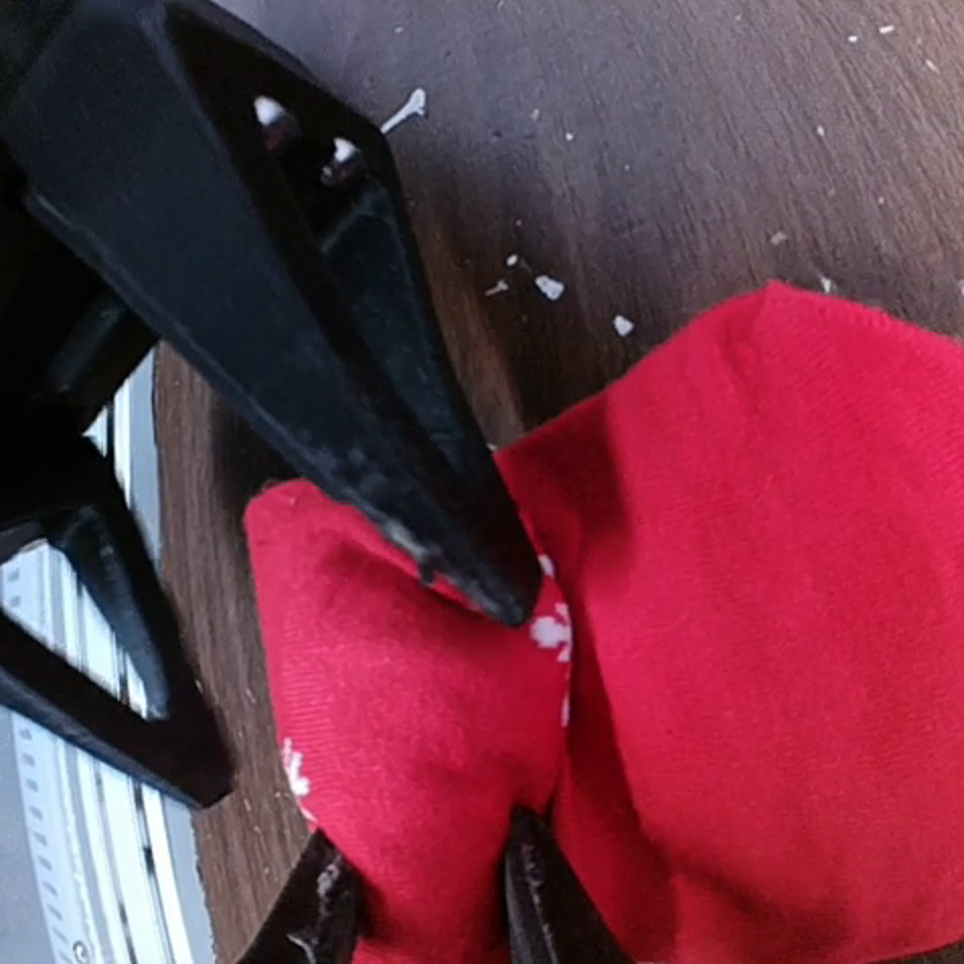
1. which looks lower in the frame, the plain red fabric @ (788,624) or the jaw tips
The jaw tips.
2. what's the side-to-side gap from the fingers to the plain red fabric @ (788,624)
Right 4.0 cm.
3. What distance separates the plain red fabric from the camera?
6.9 cm.
